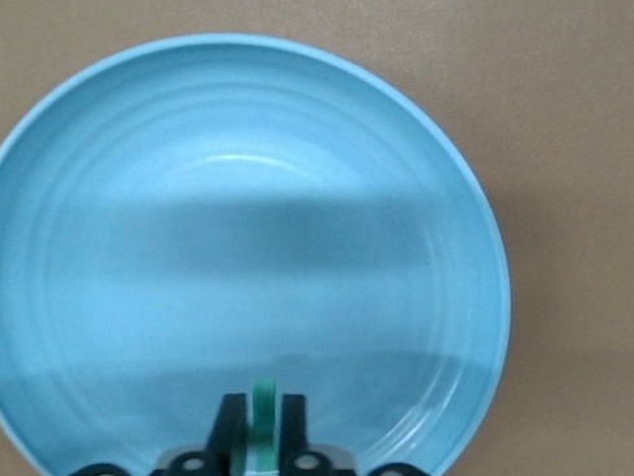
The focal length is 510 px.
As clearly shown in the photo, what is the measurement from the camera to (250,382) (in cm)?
20.6

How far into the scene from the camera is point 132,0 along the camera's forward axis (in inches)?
6.99

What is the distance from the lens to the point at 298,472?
11.4 centimetres

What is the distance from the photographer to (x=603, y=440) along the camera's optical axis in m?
0.220

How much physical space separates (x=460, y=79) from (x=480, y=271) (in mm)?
70

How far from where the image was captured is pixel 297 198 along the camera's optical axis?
19.0 cm

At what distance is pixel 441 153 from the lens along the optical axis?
0.169 m

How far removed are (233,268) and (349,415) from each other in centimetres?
7.7

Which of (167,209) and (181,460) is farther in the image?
(167,209)

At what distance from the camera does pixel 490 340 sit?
0.601 ft

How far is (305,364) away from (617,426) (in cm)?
13.6

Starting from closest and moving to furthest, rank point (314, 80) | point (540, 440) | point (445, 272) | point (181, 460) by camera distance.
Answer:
point (181, 460) → point (314, 80) → point (445, 272) → point (540, 440)

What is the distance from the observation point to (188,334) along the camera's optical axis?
0.662 ft

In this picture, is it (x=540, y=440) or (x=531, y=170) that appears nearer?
(x=531, y=170)

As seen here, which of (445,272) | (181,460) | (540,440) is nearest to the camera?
(181,460)

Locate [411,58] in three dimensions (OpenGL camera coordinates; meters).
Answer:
(0.034, 0.065, -0.183)

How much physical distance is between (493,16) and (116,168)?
14.7 centimetres

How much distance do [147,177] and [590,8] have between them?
0.558ft

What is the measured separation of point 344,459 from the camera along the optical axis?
0.203 m

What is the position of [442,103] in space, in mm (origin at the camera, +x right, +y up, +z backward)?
(46, 49, -187)

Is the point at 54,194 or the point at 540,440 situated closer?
the point at 54,194

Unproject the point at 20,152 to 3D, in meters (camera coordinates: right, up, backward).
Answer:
(-0.102, 0.029, -0.168)
